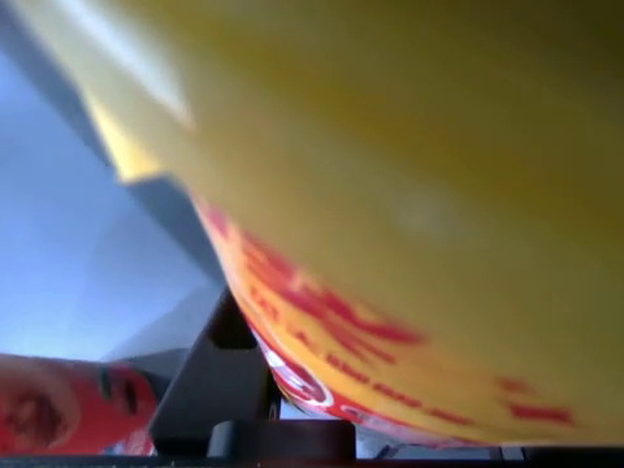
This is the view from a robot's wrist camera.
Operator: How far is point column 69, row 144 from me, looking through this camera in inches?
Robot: approx. 12.9 inches
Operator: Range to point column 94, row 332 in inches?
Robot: approx. 10.6 inches
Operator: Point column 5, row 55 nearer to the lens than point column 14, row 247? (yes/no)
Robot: no
